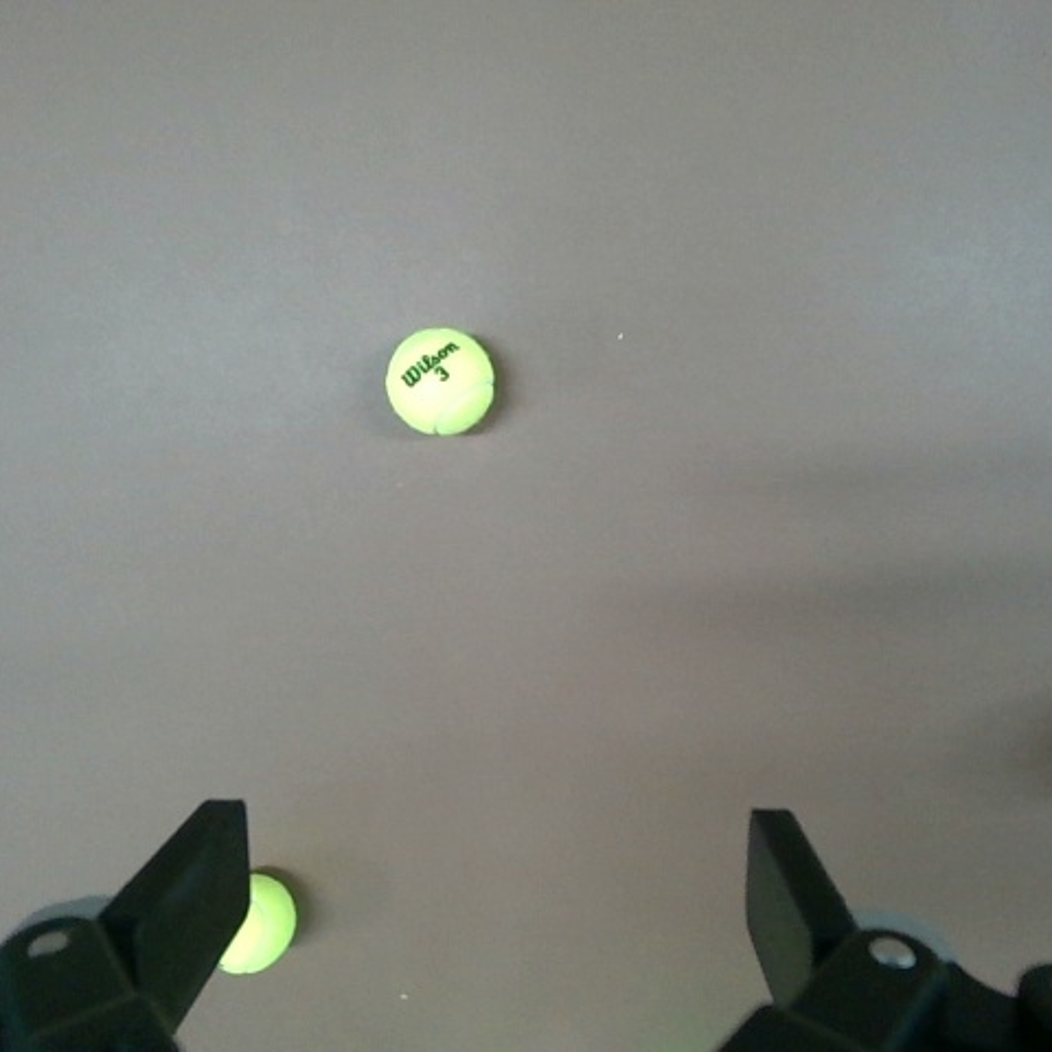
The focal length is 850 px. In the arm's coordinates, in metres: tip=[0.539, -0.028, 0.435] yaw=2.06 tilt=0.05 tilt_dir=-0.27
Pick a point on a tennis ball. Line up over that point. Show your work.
Tennis ball: pixel (441, 389)
Where the gripper would land: (560, 546)
Offset right in the picture ≈ -0.070 m
Offset up in the picture ≈ 0.107 m
Picture right, in the arm's axes = (cos(yaw), sin(yaw)) = (cos(2.06), sin(2.06)) = (-0.470, 0.883)
Picture up, in the arm's axes = (-sin(yaw), cos(yaw)) = (-0.883, -0.470)
Move = offset right · picture right + offset up · picture up = -0.070 · (-0.470, 0.883) + 0.107 · (-0.883, -0.470) = (-0.062, -0.112) m
Target = tip + move = (0.539, -0.028) + (-0.062, -0.112) = (0.477, -0.140) m
Length of the move = √((-0.062)² + (-0.112)²) = 0.128 m
Already lined up (within 0.02 m)? 0.128 ≥ 0.02, so no
